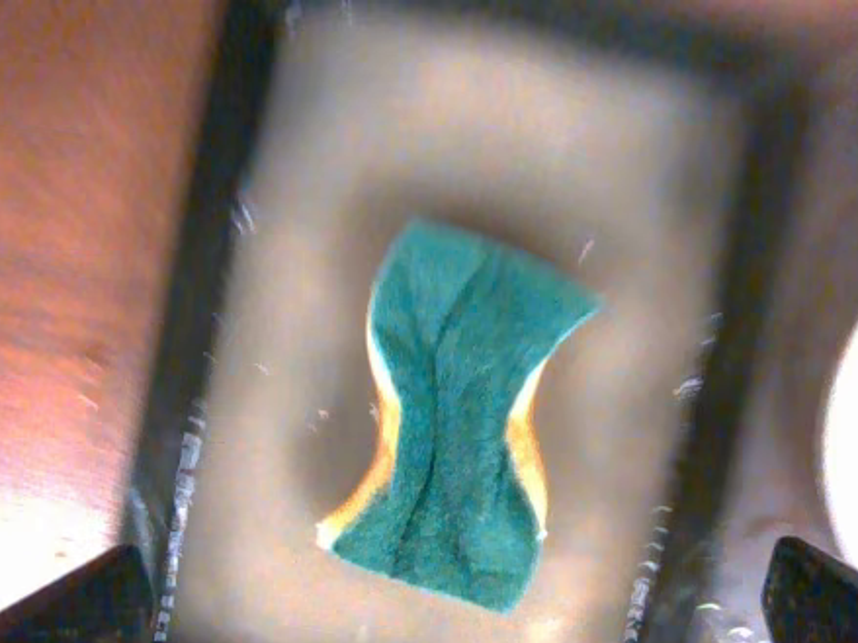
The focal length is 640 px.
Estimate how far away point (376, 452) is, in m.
0.24
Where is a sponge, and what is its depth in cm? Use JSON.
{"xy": [458, 421], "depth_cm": 19.6}
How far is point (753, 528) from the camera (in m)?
0.24
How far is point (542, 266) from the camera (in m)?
0.23
